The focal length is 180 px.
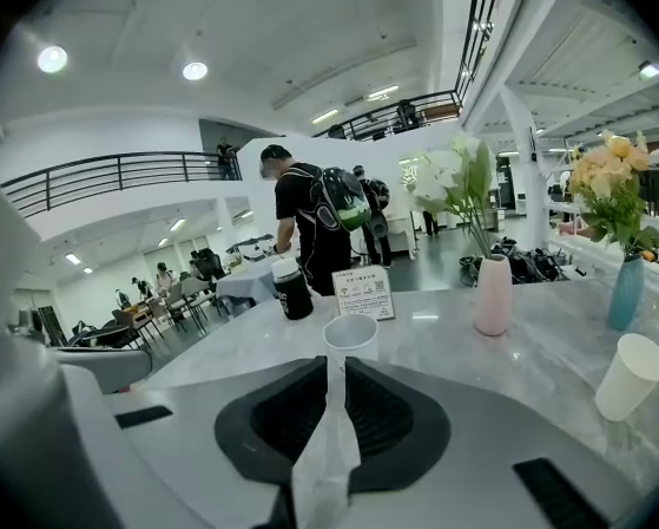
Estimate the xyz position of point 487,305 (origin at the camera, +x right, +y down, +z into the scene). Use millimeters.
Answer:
(241, 59, 213)

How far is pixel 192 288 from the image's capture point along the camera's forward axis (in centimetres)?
237.6

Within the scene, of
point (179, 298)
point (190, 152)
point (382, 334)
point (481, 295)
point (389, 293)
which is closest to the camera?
point (481, 295)

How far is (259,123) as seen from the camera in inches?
190.49

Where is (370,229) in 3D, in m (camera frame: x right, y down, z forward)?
(0.640, -0.544, 2.707)

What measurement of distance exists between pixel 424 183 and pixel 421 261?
2866 millimetres

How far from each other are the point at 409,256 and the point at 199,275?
3903 millimetres

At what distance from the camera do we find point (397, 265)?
2868 millimetres

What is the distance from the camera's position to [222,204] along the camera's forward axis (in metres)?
3.93

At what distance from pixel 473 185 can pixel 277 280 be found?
1.439ft

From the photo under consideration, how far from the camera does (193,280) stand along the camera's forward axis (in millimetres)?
2477

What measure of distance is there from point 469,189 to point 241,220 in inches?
215.47

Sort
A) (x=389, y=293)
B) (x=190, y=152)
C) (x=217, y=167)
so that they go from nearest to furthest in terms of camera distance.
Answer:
(x=389, y=293) < (x=190, y=152) < (x=217, y=167)

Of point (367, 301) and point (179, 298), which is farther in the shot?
point (179, 298)

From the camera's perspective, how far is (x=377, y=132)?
409.1 cm

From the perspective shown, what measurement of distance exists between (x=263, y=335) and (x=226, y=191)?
481.3cm

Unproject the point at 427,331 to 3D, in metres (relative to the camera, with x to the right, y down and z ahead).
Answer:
(0.177, 0.119, 0.284)

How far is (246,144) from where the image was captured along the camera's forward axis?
397.4cm

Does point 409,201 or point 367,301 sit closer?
point 409,201

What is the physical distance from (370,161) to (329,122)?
3.37 metres

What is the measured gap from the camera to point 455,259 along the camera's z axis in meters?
2.43

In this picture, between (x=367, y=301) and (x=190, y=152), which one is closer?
(x=367, y=301)

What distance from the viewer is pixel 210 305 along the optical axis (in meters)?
3.44
